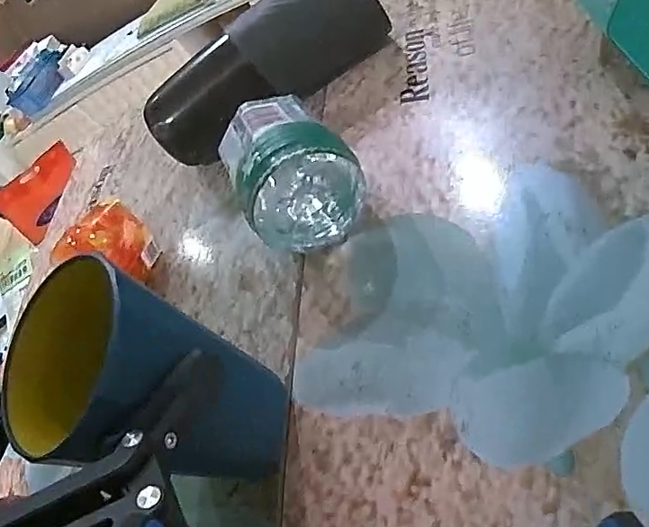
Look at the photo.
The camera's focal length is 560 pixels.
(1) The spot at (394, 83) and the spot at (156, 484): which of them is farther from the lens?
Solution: spot at (394, 83)
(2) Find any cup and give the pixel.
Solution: (151, 376)
